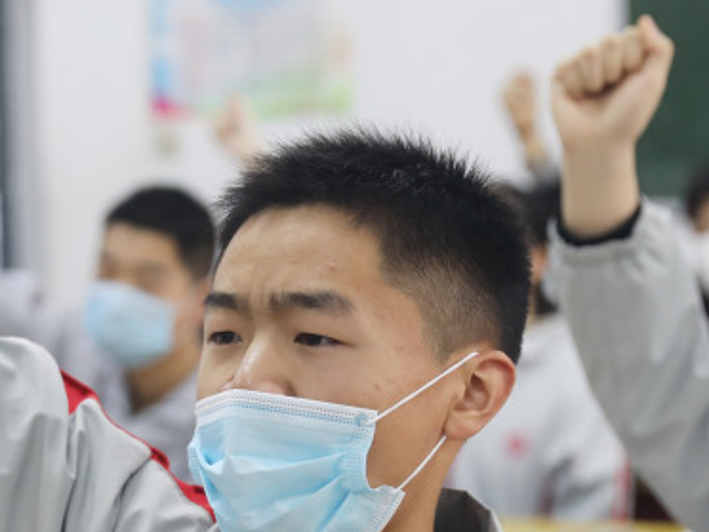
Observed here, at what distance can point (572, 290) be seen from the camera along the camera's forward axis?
84.5 inches

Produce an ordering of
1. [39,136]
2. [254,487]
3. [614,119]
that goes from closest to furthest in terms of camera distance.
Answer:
[254,487] < [614,119] < [39,136]

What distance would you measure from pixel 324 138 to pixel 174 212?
8.09 feet

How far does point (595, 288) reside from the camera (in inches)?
83.7

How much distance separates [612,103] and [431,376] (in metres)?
0.66

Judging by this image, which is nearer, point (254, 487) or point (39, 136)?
point (254, 487)

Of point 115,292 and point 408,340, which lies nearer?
point 408,340

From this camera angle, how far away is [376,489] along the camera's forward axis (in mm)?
1379

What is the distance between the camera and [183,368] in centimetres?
386

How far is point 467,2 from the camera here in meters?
6.31

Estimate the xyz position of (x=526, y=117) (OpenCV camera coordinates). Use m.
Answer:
(0.34, -0.29, 3.83)

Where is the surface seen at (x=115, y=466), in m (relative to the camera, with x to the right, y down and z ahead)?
(-0.19, 0.16, 1.48)

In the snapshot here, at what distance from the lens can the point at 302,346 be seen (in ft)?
4.53

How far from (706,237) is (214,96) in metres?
1.96

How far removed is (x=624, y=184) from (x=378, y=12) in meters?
4.45

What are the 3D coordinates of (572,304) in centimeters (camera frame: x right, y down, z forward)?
(24, 4, 216)

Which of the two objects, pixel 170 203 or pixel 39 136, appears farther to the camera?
pixel 39 136

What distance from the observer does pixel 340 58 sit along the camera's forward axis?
21.3 feet

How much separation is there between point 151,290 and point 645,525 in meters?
1.15

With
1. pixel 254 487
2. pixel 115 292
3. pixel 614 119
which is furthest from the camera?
pixel 115 292

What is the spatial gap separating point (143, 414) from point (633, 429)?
5.99ft

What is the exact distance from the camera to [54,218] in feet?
21.0

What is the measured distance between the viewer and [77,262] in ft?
20.9
